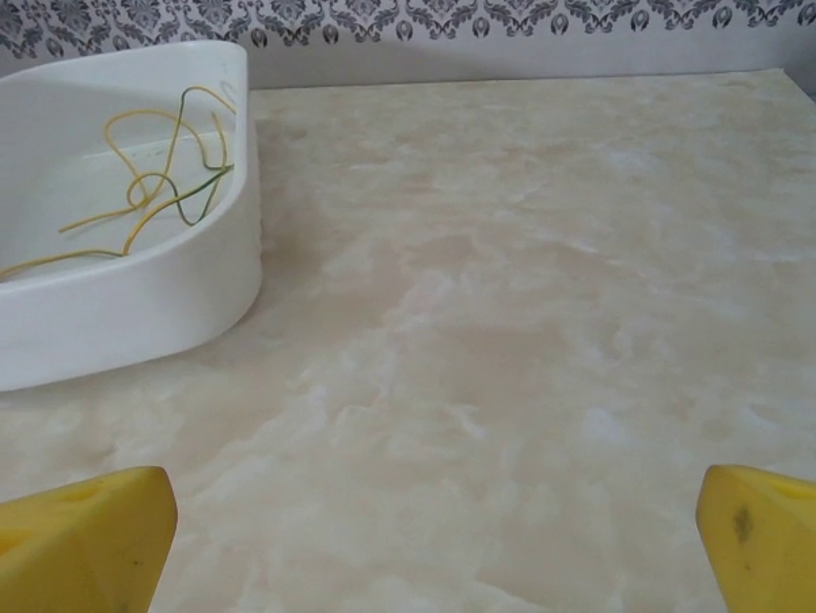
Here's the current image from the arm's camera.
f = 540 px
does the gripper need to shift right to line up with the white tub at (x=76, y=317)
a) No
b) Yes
a
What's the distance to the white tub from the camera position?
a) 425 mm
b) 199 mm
b
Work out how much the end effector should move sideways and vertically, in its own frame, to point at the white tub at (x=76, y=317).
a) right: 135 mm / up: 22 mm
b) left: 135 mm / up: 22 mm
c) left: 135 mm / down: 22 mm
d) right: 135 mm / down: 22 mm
c
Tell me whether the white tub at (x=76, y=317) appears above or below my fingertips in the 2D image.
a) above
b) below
a
